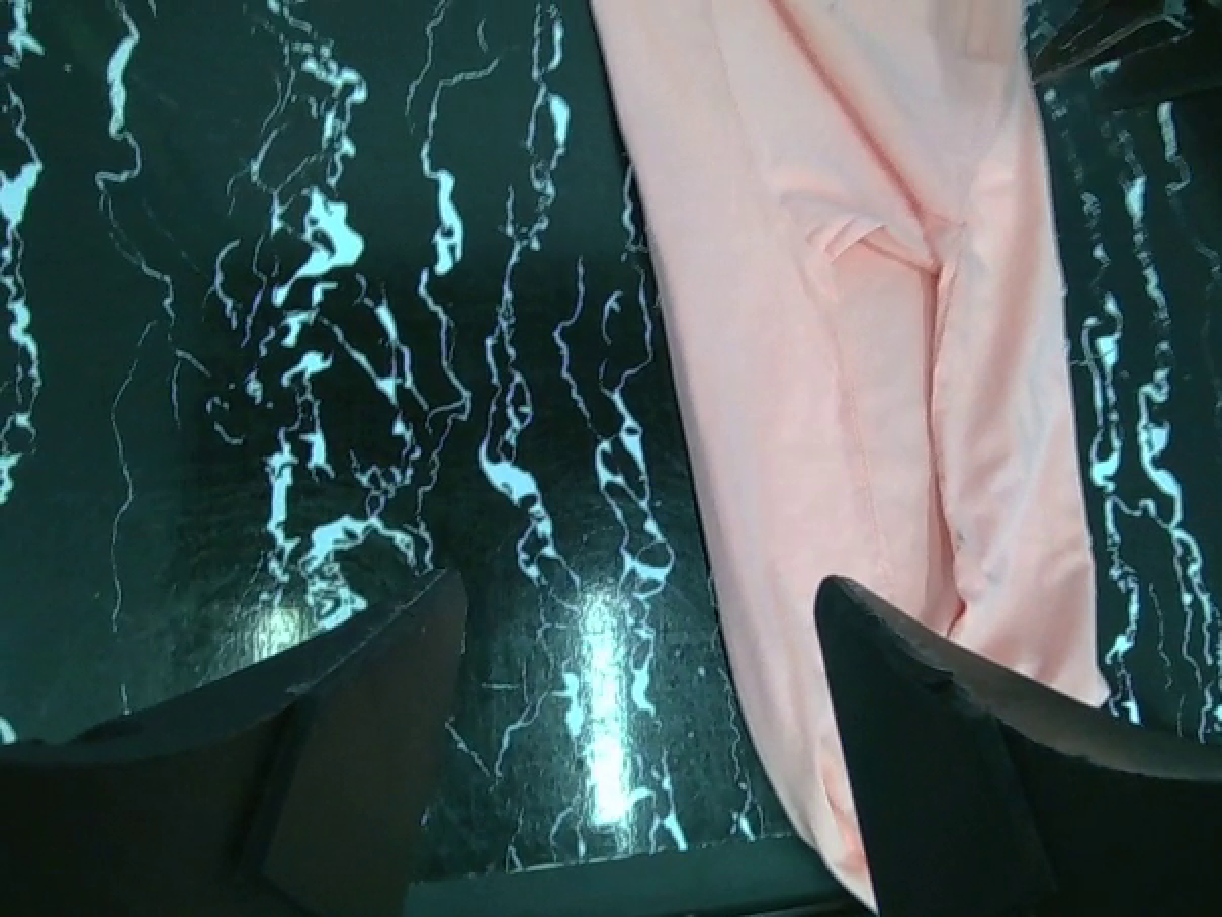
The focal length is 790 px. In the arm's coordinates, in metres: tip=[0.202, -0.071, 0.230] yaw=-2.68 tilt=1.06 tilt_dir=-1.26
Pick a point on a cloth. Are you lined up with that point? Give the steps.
Cloth: at (838, 156)
Going straight down, the gripper lands at: (515, 616)
Error right in the image ≈ 0.166 m
Error up in the image ≈ 0.255 m
Image right, in the arm's axes = (cos(yaw), sin(yaw)) = (cos(-2.68), sin(-2.68)) = (-0.895, -0.445)
Image up, in the arm's axes = (-sin(yaw), cos(yaw)) = (0.445, -0.895)
Move = error right · image right + error up · image up = 0.166 · (-0.895, -0.445) + 0.255 · (0.445, -0.895) = (-0.035, -0.302) m
New position = tip + move = (0.202, -0.071) + (-0.035, -0.302) = (0.167, -0.373) m
Length of the move = √((-0.035)² + (-0.302)²) = 0.304 m
Lined up (within 0.02 m)? 0.304 ≥ 0.02, so no
